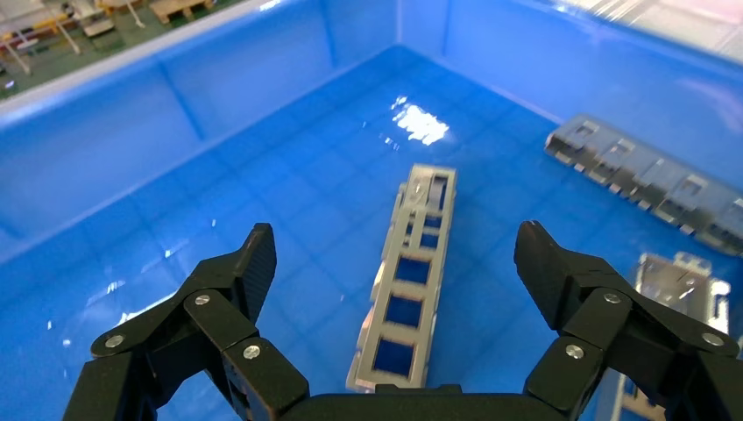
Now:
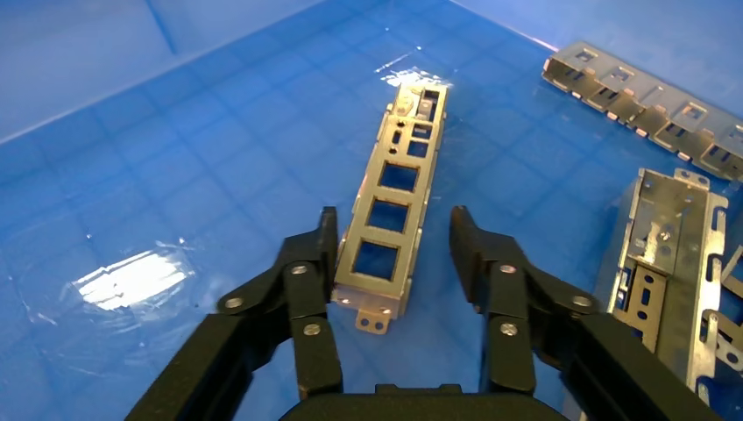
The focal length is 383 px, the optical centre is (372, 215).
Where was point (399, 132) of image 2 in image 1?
[411, 223]
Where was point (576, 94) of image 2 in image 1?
[579, 166]
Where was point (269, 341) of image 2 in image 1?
on the gripper
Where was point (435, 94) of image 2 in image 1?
[444, 178]
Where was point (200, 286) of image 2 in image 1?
hidden
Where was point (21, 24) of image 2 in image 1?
[75, 136]
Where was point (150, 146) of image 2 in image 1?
[183, 232]
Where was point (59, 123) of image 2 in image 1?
[101, 212]
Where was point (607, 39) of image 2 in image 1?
[606, 113]
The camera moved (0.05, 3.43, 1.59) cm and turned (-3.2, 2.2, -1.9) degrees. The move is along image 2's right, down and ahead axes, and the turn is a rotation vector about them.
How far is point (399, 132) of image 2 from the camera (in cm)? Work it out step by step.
Same point in image 1: (411, 223)
Lens distortion: small
Without the rotation = (411, 223) rotated by (3.2, -2.2, 1.9) degrees = (396, 203)
Parallax in y = 203 − 132 = 71 px
Pixels from centre = 203 − 215 = -12 px
Depth = (focal length × move down − pixels from centre × move ahead) / parallax = (383 × 3.43 − (-12) × 1.59) / 71 = (1313.69 − (-19.08)) / 71 = 1332.77 / 71 = 18.8 cm
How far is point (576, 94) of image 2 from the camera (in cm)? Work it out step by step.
Same point in image 1: (579, 166)
Lens distortion: small
Without the rotation = (579, 166) rotated by (3.2, -2.2, 1.9) degrees = (564, 152)
Parallax in y = 152 − 94 = 58 px
Pixels from centre = 152 − 215 = -63 px
Depth = (focal length × move down − pixels from centre × move ahead) / parallax = (383 × 3.43 − (-63) × 1.59) / 58 = (1313.69 − (-100.17)) / 58 = 1413.86 / 58 = 24.4 cm
